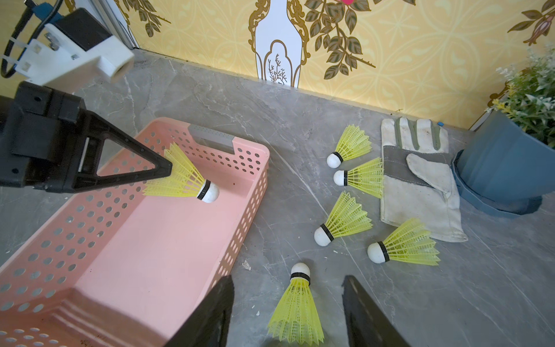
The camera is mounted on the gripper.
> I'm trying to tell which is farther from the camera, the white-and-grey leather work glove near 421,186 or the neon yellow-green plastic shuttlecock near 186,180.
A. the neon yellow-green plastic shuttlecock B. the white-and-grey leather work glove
B. the white-and-grey leather work glove
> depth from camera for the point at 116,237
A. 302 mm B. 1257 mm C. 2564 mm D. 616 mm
A. 302 mm
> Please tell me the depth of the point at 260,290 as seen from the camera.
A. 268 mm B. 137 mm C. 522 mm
A. 268 mm
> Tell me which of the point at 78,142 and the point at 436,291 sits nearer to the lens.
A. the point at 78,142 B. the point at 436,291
A. the point at 78,142
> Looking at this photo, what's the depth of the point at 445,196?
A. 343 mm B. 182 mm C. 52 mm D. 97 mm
A. 343 mm
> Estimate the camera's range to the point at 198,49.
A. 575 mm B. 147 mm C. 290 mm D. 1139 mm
A. 575 mm
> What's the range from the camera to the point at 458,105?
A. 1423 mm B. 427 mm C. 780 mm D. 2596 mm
B. 427 mm
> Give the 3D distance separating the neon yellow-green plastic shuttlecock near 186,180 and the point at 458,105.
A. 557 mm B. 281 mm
A. 557 mm
